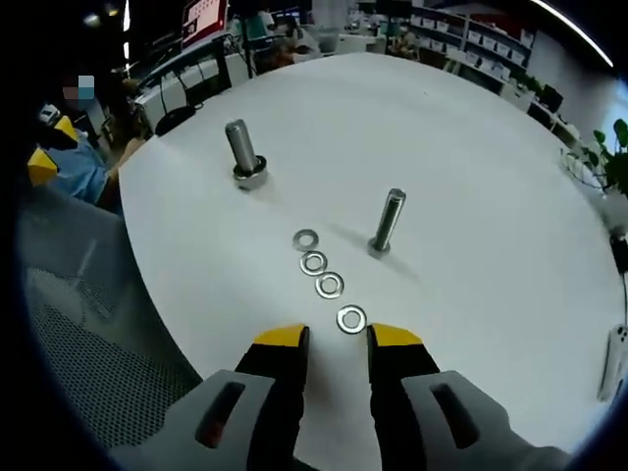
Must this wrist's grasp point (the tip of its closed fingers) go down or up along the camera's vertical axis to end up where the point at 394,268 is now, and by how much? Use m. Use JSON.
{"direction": "up", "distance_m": 0.030}

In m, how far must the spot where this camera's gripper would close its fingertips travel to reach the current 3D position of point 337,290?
0.020

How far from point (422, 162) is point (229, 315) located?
0.794 feet

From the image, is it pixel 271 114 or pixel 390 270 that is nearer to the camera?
pixel 390 270

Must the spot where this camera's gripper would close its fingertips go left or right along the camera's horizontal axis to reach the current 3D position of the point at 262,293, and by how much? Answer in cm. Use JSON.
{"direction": "left", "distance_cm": 5.9}

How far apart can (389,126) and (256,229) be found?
226 mm

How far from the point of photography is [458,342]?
111 millimetres

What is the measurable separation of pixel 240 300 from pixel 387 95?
0.418 m

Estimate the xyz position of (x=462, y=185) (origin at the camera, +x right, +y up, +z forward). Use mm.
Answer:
(148, 53, 192)

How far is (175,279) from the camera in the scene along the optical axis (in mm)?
142

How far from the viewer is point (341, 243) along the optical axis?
0.157m

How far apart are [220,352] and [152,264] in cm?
11.9

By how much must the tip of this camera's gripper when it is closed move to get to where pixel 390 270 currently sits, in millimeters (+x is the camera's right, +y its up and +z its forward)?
(33, 29, 17)

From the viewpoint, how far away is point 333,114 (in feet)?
0.911

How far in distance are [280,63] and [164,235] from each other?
2.376 meters

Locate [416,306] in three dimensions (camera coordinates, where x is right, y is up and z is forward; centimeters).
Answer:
(6.0, -5.0, 12.9)

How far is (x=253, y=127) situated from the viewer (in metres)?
0.270

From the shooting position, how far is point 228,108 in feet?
1.098

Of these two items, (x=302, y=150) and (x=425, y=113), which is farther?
(x=425, y=113)

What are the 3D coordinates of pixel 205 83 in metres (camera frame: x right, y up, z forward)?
(-1.185, 1.437, 1.320)

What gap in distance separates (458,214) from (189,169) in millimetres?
324

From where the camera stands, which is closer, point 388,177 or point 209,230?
point 209,230

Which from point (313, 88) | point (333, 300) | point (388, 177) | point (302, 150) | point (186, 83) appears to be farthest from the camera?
point (186, 83)

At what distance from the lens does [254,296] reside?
0.136 m

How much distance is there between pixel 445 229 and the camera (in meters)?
0.162

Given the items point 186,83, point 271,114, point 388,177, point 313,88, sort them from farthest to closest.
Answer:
point 186,83
point 313,88
point 271,114
point 388,177

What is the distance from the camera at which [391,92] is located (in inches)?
13.62
